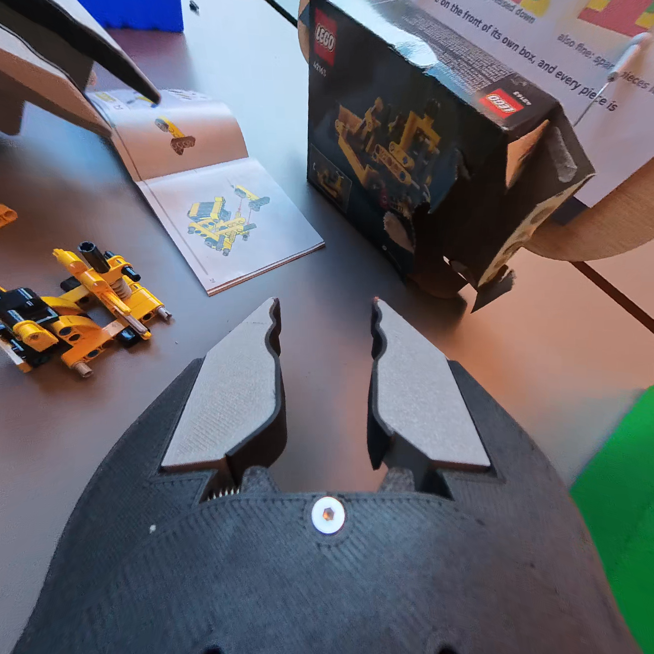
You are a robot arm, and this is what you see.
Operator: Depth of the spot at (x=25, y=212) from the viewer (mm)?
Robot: I'd estimate 185 millimetres.
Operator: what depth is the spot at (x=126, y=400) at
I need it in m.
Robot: That's 0.15 metres.
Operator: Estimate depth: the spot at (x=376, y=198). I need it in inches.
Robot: I'd estimate 8 inches.
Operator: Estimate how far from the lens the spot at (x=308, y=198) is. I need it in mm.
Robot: Roughly 250 millimetres from the viewpoint.
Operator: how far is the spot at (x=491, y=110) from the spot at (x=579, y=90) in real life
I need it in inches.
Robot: About 4 inches.
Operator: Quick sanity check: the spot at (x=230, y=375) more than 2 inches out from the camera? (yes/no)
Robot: Yes
